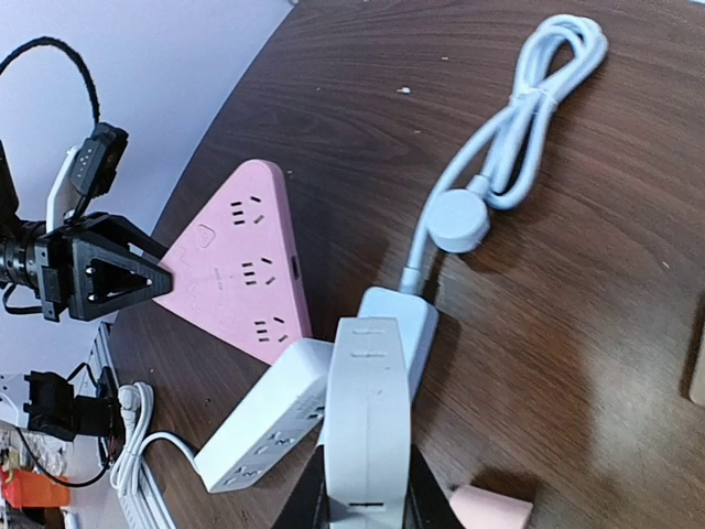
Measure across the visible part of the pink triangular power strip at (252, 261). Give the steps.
True size ≈ 9.7 cm
Endpoints: (195, 217), (304, 301)
Size in the image = sqrt((304 - 195)^2 + (301 - 217)^2) = 138 px
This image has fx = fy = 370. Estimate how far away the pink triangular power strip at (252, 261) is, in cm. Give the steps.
Depth = focal length * true size / size in the image = 370 * 9.7 / 138 = 26.0 cm
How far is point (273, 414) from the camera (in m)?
0.224
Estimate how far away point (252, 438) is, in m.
0.228
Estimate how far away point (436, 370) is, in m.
0.223
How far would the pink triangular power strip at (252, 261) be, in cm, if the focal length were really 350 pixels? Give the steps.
Depth = focal length * true size / size in the image = 350 * 9.7 / 138 = 24.6 cm
